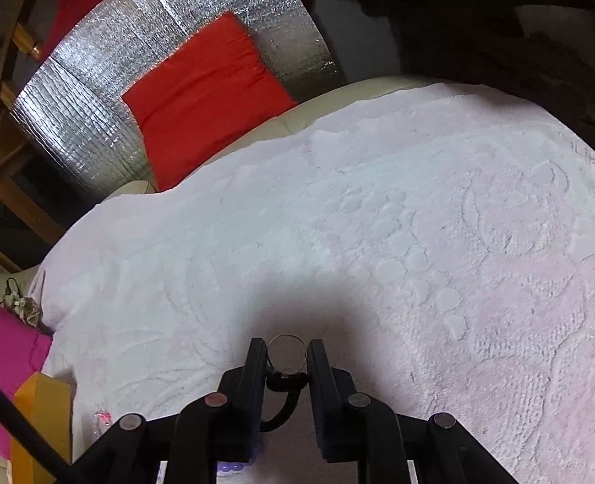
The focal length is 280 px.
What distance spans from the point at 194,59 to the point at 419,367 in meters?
0.807

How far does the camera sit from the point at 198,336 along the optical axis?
228 mm

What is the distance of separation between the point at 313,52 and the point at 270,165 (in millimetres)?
596

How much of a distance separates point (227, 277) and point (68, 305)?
1.732ft

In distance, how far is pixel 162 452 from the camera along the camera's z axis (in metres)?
0.058

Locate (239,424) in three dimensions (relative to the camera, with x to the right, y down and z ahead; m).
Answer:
(-0.017, 0.053, 0.069)

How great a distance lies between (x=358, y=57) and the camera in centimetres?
74.4

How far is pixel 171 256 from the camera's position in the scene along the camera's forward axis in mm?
340

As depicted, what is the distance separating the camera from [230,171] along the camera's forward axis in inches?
16.27

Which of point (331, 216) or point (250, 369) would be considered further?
point (331, 216)

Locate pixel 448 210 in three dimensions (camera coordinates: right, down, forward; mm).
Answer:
(120, -27, 201)

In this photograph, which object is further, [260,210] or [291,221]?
[260,210]

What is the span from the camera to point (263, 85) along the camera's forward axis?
1.978ft

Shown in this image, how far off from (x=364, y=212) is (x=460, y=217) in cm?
8.2

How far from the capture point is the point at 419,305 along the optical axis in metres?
0.169

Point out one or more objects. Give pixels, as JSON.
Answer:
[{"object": "small silver ring", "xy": [286, 354]}]

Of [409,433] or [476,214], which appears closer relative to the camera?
[409,433]

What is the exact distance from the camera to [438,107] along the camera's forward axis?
0.295 meters
